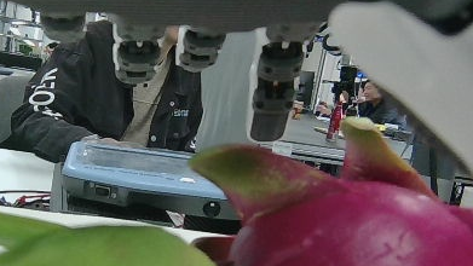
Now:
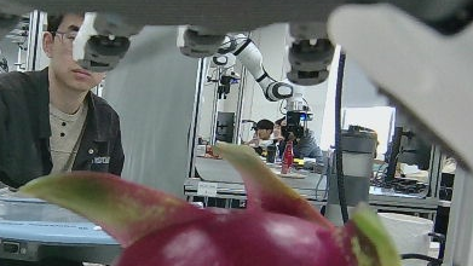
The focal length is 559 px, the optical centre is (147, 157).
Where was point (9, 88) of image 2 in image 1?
[96, 37]
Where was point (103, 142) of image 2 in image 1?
[184, 95]
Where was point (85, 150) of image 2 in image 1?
[166, 102]
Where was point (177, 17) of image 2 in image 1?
on the gripper
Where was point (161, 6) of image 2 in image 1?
on the gripper
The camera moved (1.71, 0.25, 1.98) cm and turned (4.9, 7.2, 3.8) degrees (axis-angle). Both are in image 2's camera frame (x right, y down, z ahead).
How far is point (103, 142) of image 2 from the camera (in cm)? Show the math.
Match in image 1: (184, 95)
Lens distortion: small
With the camera's turn undone = (184, 95) rotated by (-4.9, -7.2, -3.8) degrees = (111, 143)
Shift in x = 111 - 103 = 8 px, too small to triangulate
Depth by eye ~ 148.5 cm
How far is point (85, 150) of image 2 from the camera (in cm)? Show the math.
Match in image 1: (166, 102)
Lens distortion: small
With the camera's turn undone = (166, 102) rotated by (-4.9, -7.2, -3.8) degrees = (94, 151)
Shift in x = 94 - 85 = 9 px, too small to triangulate
Depth by eye ~ 144.2 cm
